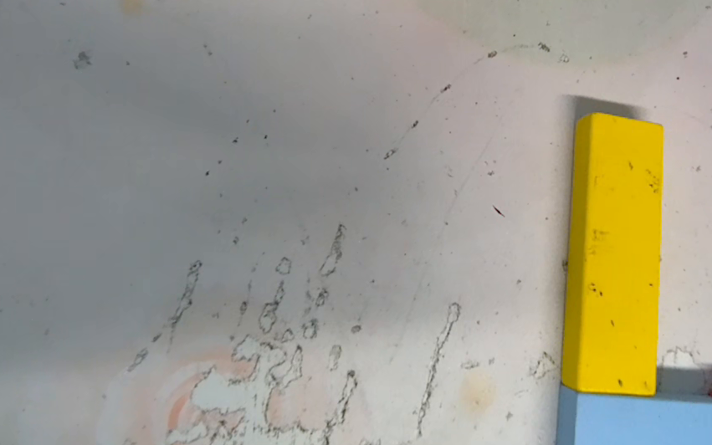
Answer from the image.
Q1. What's the distance from my viewpoint to point (48, 66), in inches?
A1. 7.7

Q2. How far apart, point to point, are point (516, 23) and point (228, 401), in inches?
A2. 6.0

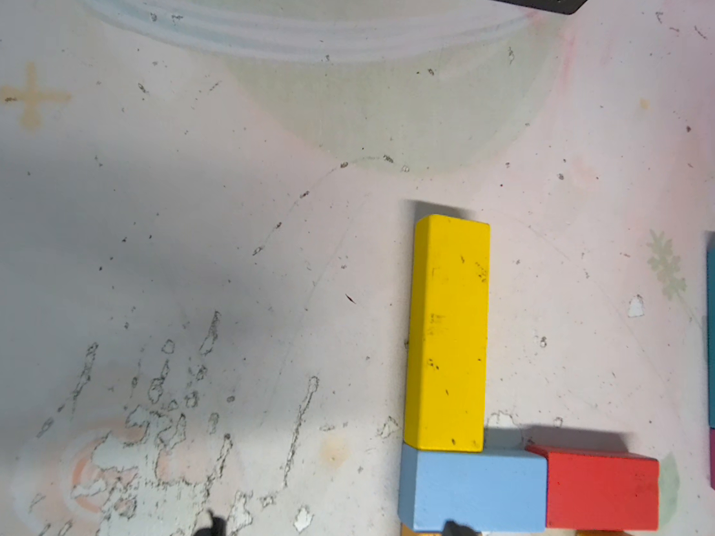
Q3. What's the distance from my viewpoint to point (124, 321), in inches?
A3. 6.2

Q4. How far apart, point to point, are point (611, 353) and point (483, 44), in inches?
A4. 6.2

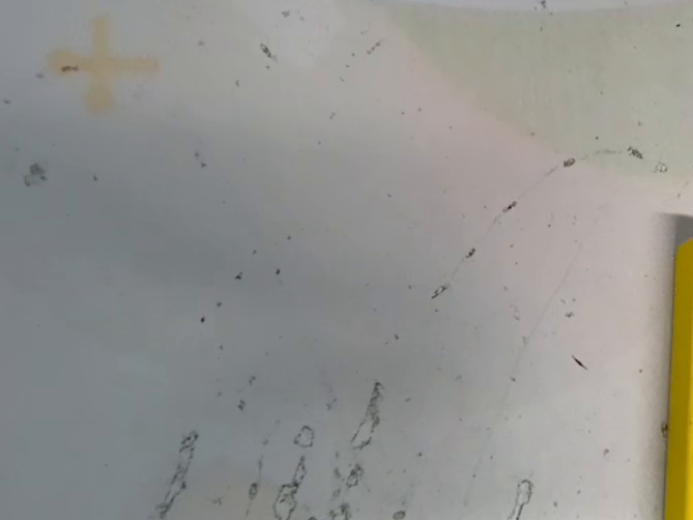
Q5. What's the distance from my viewpoint to point (417, 269), in inches?
A5. 7.5

Q6. How far apart, point to point, are point (597, 296) and point (151, 123), in inches?
A6. 4.8

